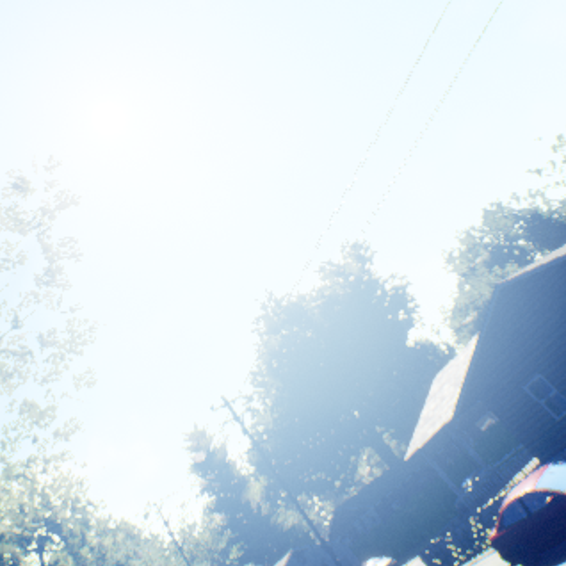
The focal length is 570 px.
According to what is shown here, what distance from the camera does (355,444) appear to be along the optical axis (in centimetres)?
7607

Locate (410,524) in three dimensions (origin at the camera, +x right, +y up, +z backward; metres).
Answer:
(10.53, -20.69, -55.24)

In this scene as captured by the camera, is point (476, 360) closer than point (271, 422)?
Yes

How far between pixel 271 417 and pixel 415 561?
38.1 meters

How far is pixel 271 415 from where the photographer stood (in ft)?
247

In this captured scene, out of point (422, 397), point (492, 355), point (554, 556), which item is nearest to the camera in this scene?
point (554, 556)

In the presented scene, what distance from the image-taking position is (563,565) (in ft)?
53.3

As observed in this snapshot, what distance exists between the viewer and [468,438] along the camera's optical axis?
68.5 metres

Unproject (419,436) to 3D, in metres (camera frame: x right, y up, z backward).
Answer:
(6.28, -7.20, -30.00)

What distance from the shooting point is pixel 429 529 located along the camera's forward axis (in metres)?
48.8

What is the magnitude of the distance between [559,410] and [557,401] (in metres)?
0.48

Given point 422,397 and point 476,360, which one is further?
point 422,397

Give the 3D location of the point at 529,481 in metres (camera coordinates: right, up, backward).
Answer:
(6.74, -5.42, -18.07)

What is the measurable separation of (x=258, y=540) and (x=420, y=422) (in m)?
45.7

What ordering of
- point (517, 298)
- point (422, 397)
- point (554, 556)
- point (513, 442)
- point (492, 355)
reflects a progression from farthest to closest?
1. point (422, 397)
2. point (513, 442)
3. point (492, 355)
4. point (517, 298)
5. point (554, 556)

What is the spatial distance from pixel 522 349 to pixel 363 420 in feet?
185

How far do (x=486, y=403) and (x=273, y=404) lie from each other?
2061 inches

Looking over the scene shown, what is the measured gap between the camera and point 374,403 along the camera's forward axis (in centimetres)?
7490

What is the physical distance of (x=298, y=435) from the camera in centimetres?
7757

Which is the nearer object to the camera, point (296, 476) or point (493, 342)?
point (493, 342)

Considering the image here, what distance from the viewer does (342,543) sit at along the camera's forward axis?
5513 cm

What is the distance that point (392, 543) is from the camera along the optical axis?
187ft

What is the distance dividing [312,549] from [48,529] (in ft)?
74.0
